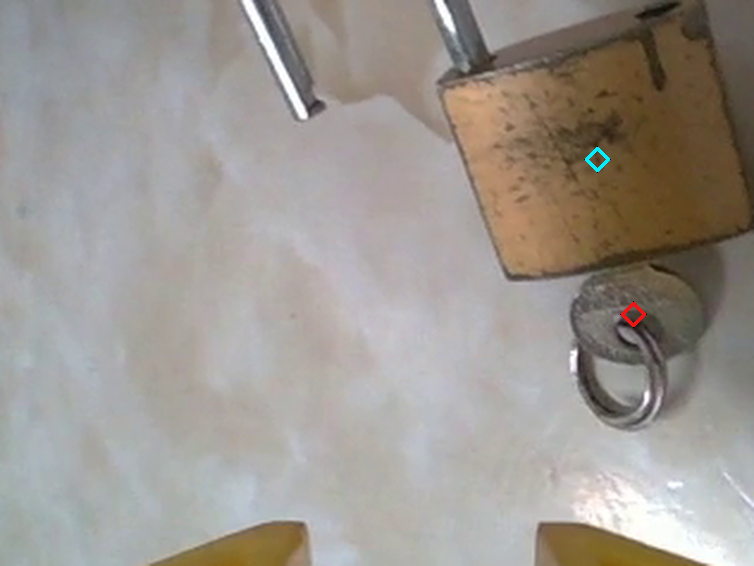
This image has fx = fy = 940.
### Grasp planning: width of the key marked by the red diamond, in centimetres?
1.4 centimeters

